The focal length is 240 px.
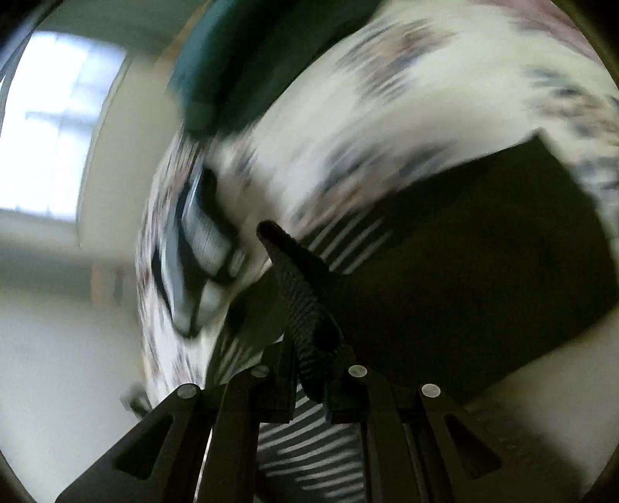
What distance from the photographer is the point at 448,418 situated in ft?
0.158

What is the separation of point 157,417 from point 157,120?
132.8 cm

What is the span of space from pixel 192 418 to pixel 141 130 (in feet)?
4.414

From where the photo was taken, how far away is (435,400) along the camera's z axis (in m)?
0.055

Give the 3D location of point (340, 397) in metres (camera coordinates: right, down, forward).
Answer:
(0.011, 0.044, 0.067)

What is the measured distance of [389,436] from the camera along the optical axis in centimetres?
4.4

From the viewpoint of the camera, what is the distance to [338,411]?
0.062 meters

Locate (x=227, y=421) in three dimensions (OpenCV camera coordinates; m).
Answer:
(-0.021, 0.042, 0.049)

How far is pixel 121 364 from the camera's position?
1199 millimetres

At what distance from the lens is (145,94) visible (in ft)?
2.355

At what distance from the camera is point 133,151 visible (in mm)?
903

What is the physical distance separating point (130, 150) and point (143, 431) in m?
1.386

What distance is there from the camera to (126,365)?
1225mm

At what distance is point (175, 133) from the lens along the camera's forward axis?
60.5 centimetres

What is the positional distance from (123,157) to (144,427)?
1.403 metres

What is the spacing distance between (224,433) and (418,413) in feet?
0.182

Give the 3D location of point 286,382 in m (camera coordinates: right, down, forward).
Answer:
(-0.007, 0.042, 0.075)
